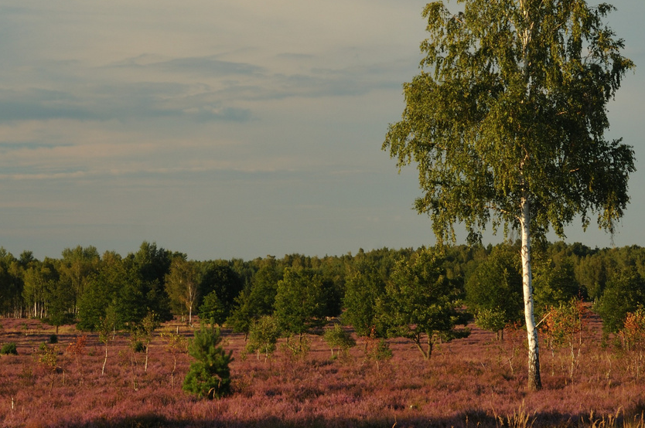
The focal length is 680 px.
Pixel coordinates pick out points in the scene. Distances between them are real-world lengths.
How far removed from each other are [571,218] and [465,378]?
6265mm

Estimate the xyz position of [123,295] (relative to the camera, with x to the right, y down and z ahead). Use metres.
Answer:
(-19.75, 8.13, 65.07)

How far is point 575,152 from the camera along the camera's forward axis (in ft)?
74.6

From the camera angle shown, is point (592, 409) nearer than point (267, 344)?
Yes

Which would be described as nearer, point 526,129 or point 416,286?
point 526,129

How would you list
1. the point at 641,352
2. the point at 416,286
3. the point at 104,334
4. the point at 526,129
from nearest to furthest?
the point at 526,129 < the point at 641,352 < the point at 104,334 < the point at 416,286

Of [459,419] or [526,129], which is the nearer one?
[459,419]

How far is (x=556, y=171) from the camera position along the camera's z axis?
73.1ft

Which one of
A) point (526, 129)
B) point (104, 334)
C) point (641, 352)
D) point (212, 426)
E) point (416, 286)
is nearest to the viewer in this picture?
point (212, 426)

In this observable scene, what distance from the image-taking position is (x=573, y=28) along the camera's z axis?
22.3 meters

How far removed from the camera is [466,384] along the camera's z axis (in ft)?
72.9

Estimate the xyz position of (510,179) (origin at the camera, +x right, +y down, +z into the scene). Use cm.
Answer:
(553, -102, 2141)

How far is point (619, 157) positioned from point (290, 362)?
57.3 feet

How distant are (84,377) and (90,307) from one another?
44242 mm

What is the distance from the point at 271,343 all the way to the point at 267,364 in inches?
216

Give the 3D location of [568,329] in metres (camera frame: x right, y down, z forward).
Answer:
(9.61, 4.62, 28.57)

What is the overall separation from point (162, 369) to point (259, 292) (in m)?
46.6

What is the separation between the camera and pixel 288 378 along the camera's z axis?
81.4 ft

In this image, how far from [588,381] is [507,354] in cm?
1159

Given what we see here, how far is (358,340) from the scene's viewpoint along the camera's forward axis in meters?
74.3

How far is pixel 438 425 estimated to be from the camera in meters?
14.8

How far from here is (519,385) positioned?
22.8m

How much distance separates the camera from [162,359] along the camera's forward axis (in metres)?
40.8
